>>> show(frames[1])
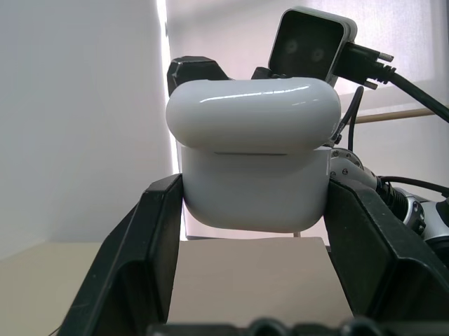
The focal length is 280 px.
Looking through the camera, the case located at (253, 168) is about 8.9 centimeters away.
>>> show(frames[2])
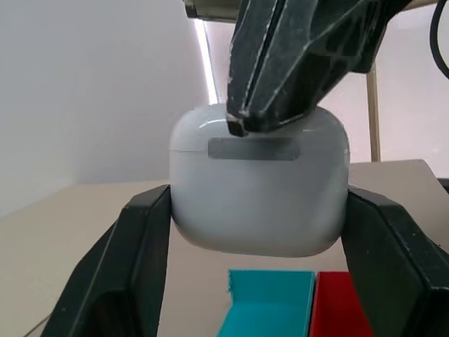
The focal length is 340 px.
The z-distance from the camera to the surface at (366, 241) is 7.8 centimeters.
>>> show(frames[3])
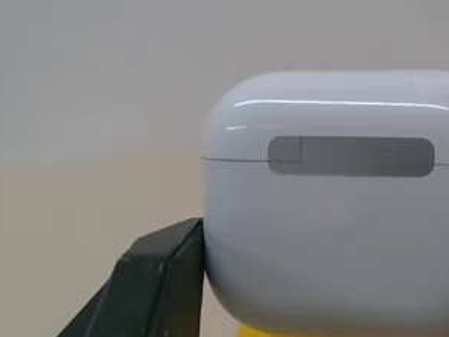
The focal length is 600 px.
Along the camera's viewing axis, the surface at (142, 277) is 7.6 centimeters out.
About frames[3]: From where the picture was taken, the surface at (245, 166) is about 8.9 centimeters away.
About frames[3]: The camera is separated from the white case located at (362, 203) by 8.6 centimeters.
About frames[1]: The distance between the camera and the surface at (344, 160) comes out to 25.5 centimeters.
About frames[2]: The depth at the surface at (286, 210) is 8.7 centimeters.
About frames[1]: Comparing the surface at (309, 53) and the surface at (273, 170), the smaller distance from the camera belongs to the surface at (273, 170).
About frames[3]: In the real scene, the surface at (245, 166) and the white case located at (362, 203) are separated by 1.8 centimeters, point to point.
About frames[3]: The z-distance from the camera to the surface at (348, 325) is 8.9 centimeters.
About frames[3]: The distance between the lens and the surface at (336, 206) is 8.7 centimeters.
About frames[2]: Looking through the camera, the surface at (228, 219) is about 9.1 centimeters away.
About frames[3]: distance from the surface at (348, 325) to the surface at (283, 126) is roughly 3.2 centimeters
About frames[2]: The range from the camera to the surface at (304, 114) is 7.9 centimeters.
